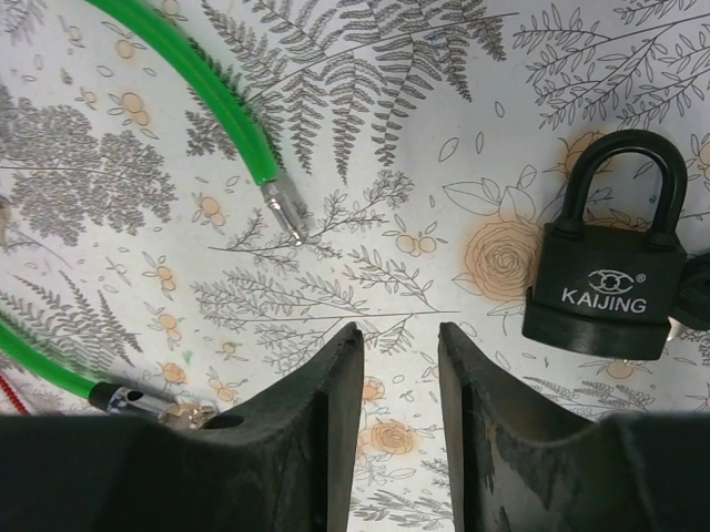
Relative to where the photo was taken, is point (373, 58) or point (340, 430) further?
point (373, 58)

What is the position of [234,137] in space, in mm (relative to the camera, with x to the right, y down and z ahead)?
(-53, -57, 219)

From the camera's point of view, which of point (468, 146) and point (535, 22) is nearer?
point (535, 22)

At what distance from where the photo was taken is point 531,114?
182 mm

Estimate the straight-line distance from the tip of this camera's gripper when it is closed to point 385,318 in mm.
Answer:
104

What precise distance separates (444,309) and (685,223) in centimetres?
11.2

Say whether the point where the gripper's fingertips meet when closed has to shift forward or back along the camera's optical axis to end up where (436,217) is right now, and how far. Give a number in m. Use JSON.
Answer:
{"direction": "forward", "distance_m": 0.067}

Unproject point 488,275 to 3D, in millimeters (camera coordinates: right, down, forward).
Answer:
(63, 4, 220)

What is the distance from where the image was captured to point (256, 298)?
276 mm

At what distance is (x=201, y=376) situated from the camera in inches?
12.81

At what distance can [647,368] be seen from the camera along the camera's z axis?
0.699ft

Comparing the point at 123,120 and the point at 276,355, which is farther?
the point at 276,355

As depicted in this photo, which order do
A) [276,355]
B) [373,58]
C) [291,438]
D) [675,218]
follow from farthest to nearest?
1. [276,355]
2. [373,58]
3. [675,218]
4. [291,438]

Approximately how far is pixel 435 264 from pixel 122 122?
0.563ft

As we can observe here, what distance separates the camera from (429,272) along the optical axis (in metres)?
0.230

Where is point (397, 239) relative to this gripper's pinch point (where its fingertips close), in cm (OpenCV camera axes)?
(0.6, -3.2, 7.9)

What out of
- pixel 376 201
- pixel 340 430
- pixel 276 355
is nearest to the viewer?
pixel 340 430

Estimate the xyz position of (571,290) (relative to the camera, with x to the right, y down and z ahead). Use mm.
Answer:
(86, 10, 182)

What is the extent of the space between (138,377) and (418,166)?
0.258 m

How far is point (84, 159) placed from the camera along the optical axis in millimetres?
271

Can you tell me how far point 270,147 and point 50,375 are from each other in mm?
257

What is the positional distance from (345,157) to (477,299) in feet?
0.299

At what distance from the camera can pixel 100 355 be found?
1.154 ft

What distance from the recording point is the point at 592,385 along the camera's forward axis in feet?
0.745

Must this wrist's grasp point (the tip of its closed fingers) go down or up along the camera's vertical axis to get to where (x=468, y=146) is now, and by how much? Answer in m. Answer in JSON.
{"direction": "up", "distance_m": 0.070}

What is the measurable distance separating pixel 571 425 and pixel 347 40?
6.83 inches

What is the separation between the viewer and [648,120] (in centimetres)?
16.8
